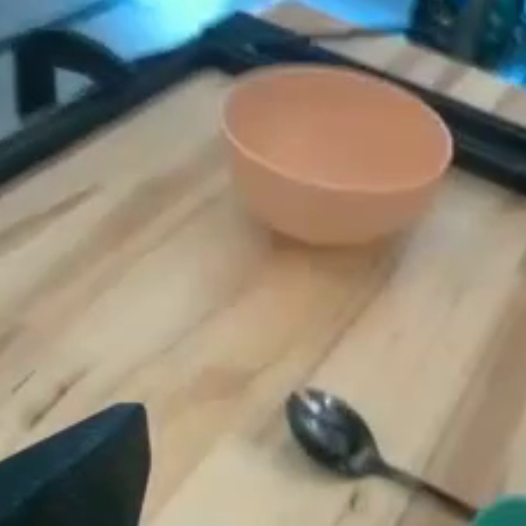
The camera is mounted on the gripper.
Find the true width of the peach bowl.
0.140m
